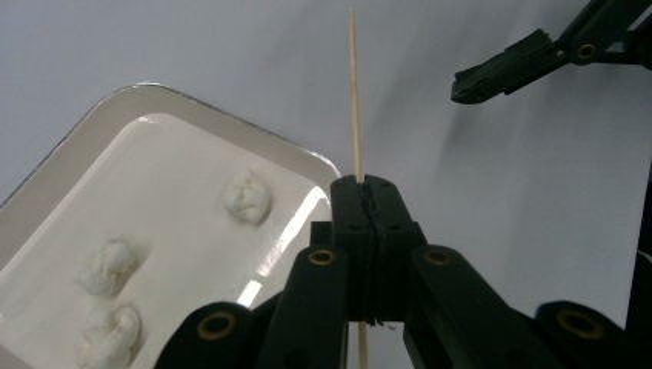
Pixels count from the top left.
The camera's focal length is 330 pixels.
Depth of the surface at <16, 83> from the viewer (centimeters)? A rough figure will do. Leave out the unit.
21

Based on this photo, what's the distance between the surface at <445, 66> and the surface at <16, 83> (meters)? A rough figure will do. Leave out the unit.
0.27

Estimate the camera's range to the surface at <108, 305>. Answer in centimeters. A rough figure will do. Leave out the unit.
16

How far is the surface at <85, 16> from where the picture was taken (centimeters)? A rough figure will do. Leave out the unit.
23

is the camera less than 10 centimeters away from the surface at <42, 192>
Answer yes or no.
No

